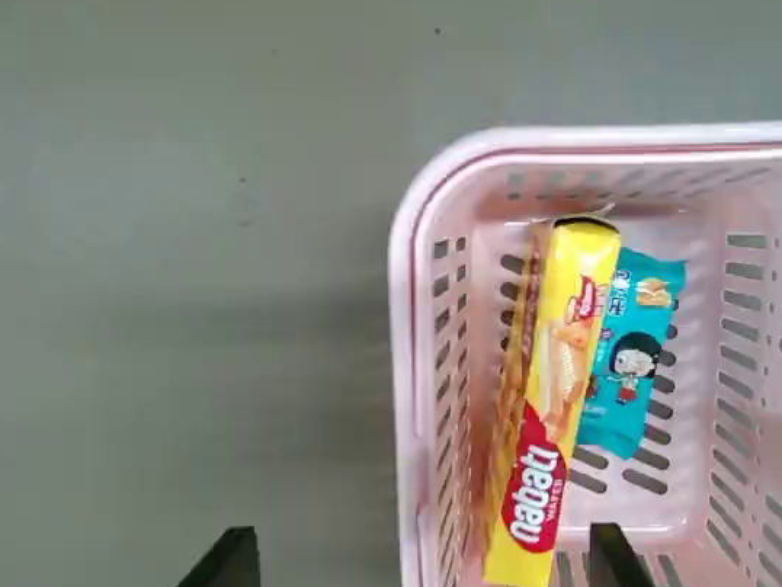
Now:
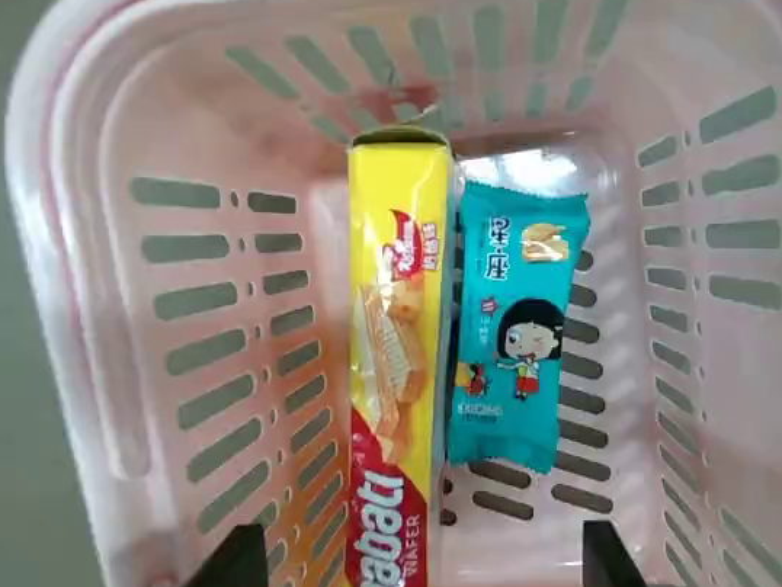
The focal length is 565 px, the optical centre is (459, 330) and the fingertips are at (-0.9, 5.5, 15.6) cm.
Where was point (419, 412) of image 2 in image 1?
[574, 410]
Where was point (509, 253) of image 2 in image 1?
[627, 297]
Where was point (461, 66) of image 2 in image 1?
[640, 184]
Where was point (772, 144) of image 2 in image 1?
out of view
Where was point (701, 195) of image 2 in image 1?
out of view
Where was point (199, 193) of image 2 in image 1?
[445, 246]
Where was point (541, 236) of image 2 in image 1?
[652, 287]
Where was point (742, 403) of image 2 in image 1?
out of view
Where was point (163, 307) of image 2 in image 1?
[436, 326]
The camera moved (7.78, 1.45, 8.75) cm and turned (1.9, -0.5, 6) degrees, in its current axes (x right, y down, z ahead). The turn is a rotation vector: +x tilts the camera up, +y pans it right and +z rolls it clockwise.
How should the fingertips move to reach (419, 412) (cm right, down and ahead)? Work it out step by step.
Match in image 1: (574, 410)
Lens distortion: small
Without the rotation = (574, 410) rotated by (-1.9, 0.5, -6) degrees = (588, 417)
Parallax in x = 588 − 419 = 169 px
Pixels from centre = 588 − 459 = 129 px
Depth = (focal length × move right − pixels from centre × move ahead) ÷ parallax = (565 × 7.78 − 129 × 8.75) ÷ 169 = (4395.7 − 1128.75) ÷ 169 = 3266.95 ÷ 169 = 19.3 cm
Right of the camera = (x − centre x) × depth ÷ focal length = (419 − 459) × 19.3 ÷ 565 = -1.4 cm
Down from the camera = (y − centre y) × depth ÷ focal length = (412 − 330) × 19.3 ÷ 565 = 2.8 cm
From the fingertips = (right, down, depth) − fingertips = (-1.4, 2.8, 19.3) − (-0.9, 5.5, 15.6) = (-0.5, -2.7, 3.7) cm
Would the fingertips close on that exact spot? no
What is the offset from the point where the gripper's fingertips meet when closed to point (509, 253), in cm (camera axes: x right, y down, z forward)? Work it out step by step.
Match in image 1: (627, 297)
Lens distortion: small
Without the rotation = (627, 297) rotated by (-1.9, 0.5, -6) degrees = (629, 298)
Parallax in x = 629 − 509 = 120 px
Pixels from centre = 629 − 459 = 170 px
Depth = (focal length × move right − pixels from centre × move ahead) ÷ parallax = (565 × 7.78 − 170 × 8.75) ÷ 120 = (4395.7 − 1487.5) ÷ 120 = 2908.2 ÷ 120 = 24.2 cm
Right of the camera = (x − centre x) × depth ÷ focal length = (509 − 459) × 24.2 ÷ 565 = 2.1 cm
Down from the camera = (y − centre y) × depth ÷ focal length = (253 − 330) × 24.2 ÷ 565 = -3.3 cm
From the fingertips = (right, down, depth) − fingertips = (2.1, -3.3, 24.2) − (-0.9, 5.5, 15.6) = (3.0, -8.8, 8.6) cm
Would the fingertips close on that exact spot? no
